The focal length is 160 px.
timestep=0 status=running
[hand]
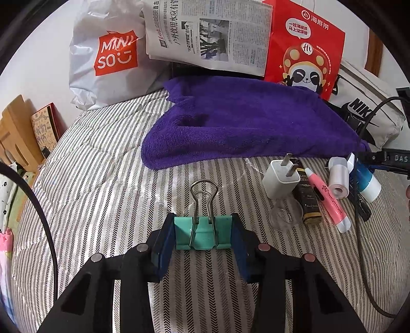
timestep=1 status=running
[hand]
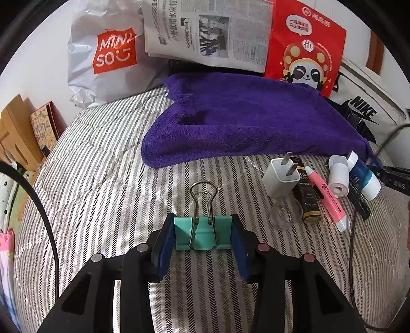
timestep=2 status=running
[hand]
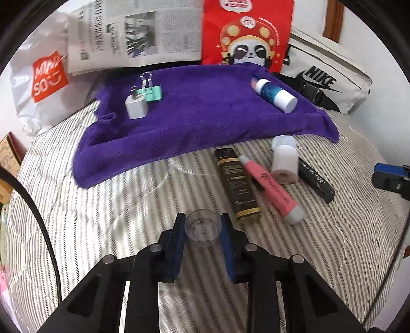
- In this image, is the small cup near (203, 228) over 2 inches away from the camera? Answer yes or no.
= Yes.
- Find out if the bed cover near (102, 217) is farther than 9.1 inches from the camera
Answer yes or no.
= No.
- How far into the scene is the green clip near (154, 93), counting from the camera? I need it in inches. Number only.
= 8.7
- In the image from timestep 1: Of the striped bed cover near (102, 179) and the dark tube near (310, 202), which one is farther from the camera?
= striped bed cover
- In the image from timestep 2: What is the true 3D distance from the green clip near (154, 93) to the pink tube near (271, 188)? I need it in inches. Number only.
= 8.7
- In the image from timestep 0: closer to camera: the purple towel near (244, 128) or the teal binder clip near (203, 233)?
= teal binder clip
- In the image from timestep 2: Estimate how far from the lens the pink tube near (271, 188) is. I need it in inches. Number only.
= 5.3
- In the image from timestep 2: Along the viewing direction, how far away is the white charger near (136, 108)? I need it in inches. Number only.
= 7.3
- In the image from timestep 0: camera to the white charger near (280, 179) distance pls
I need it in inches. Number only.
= 4.8
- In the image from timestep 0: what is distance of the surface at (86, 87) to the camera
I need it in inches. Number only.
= 8.7
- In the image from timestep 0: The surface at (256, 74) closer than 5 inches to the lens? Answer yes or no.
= No.
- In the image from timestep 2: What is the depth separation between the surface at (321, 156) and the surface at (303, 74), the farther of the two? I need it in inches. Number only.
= 4.3
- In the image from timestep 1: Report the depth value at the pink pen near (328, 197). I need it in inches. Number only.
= 5.0
